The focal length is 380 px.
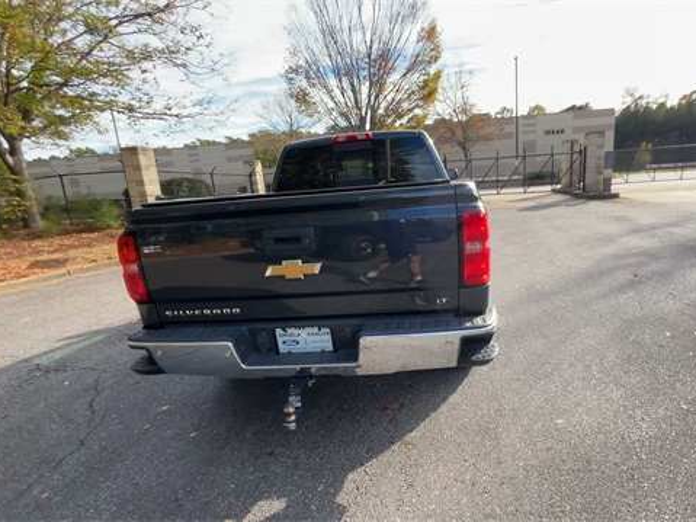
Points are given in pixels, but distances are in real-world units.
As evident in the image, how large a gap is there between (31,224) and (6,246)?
268 centimetres

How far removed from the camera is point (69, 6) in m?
10.6

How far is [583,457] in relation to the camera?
2.08 meters

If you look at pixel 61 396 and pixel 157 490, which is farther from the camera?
pixel 61 396

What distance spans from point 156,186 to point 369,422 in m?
11.0

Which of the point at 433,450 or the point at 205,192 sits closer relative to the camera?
the point at 433,450

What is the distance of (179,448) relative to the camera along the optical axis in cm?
266

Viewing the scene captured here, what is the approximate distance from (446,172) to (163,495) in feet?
11.1

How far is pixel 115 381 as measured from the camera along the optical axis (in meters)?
3.69

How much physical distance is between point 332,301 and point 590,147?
52.2 ft

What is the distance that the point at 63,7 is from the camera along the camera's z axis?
10.5 meters

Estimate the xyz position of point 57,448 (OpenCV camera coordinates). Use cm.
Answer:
(-195, 127, 285)

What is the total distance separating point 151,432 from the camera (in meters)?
2.87

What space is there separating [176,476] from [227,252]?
136cm

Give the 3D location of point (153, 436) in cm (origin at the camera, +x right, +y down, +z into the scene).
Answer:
(-132, 121, 282)

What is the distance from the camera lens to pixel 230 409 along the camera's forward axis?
3.05m

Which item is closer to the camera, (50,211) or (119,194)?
(50,211)

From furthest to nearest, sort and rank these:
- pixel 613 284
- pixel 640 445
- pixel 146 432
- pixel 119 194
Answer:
pixel 119 194
pixel 613 284
pixel 146 432
pixel 640 445

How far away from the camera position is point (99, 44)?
11227 mm

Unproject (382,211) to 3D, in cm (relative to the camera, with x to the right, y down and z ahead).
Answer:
(21, -29, 220)

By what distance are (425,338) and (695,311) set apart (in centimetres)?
365

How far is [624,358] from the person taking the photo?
10.0 ft

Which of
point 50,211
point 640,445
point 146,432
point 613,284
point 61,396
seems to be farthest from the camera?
point 50,211
